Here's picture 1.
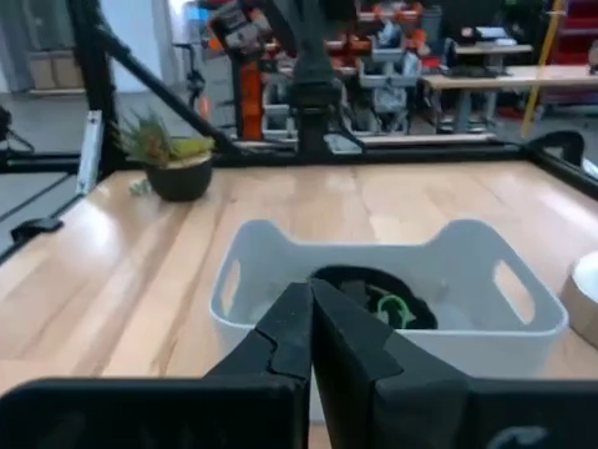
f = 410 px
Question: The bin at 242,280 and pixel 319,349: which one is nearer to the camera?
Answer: pixel 319,349

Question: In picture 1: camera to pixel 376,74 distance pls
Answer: 213 centimetres

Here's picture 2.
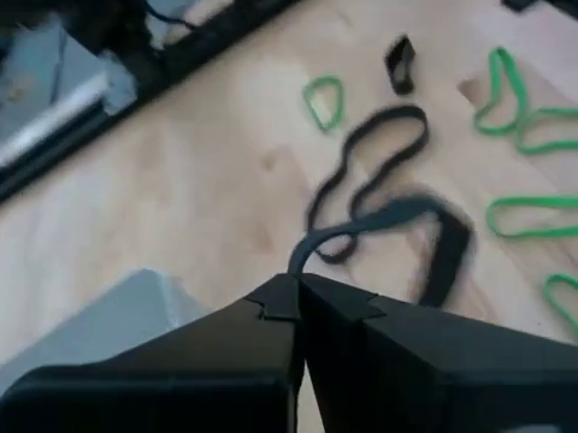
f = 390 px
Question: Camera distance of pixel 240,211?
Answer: 36 centimetres

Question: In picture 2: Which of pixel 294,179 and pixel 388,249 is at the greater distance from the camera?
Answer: pixel 294,179

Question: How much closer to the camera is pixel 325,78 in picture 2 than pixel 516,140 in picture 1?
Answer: 34 centimetres

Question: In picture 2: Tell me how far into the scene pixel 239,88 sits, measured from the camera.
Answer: 45 centimetres

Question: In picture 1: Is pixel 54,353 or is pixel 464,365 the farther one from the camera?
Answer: pixel 54,353

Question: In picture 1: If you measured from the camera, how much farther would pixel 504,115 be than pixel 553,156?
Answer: 300 centimetres

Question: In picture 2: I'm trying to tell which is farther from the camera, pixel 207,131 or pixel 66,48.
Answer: pixel 66,48

